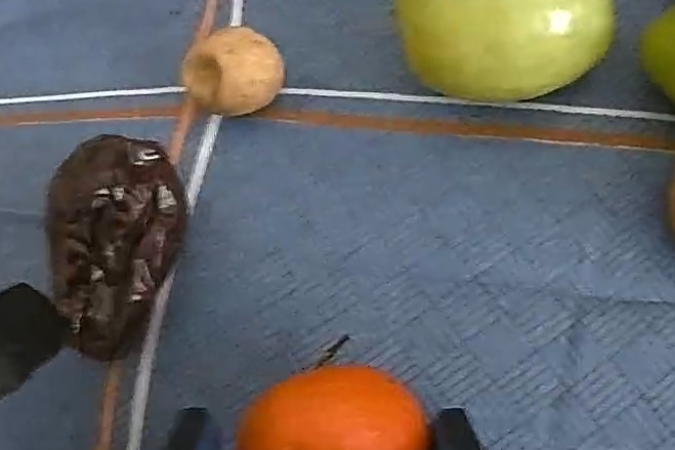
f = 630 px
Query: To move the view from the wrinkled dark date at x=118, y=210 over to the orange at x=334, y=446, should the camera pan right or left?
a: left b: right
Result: b
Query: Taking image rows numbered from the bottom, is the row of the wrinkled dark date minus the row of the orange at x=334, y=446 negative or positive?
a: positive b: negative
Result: a
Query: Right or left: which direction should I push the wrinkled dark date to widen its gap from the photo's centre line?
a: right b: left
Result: b
